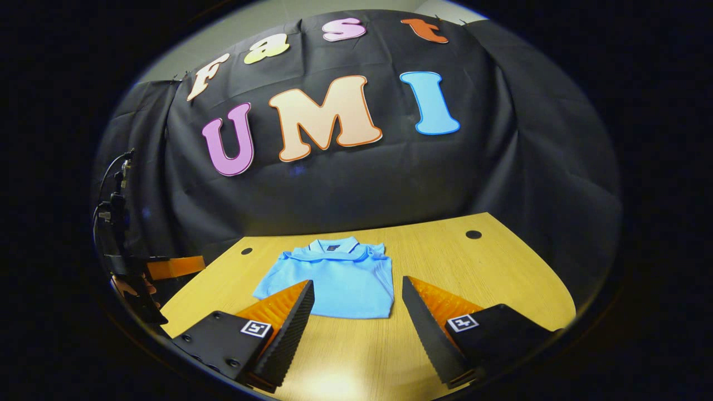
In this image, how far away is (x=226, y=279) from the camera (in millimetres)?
411

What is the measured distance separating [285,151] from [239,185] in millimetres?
259

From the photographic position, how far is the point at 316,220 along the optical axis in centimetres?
64.9

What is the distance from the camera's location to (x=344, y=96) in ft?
1.60

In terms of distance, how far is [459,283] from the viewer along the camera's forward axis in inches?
12.11

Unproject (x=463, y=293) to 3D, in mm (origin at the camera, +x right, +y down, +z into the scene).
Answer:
(219, 206, 277)

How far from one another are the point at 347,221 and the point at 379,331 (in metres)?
0.45

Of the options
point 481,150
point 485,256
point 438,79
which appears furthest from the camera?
point 481,150

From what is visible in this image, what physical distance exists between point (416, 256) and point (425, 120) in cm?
48.9

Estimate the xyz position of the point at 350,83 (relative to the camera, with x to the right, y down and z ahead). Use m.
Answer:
(-0.022, -0.474, 0.473)

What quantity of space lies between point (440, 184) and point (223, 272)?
85.0 centimetres

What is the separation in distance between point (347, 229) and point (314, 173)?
258 mm

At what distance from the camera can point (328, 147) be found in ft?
1.80

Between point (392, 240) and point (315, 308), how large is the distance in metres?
0.32

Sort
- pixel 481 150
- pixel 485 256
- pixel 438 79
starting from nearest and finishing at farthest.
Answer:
pixel 485 256 < pixel 438 79 < pixel 481 150

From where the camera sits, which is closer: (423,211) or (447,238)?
(447,238)

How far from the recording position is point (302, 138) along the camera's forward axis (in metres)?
0.54

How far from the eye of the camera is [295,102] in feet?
1.62

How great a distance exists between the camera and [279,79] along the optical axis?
0.46 meters

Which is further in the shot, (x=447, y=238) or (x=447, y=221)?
(x=447, y=221)

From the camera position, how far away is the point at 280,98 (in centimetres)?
48.5

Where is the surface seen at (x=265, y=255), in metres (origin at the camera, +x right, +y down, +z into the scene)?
(-0.323, 0.199, 0.548)

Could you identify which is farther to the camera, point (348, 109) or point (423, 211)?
point (423, 211)
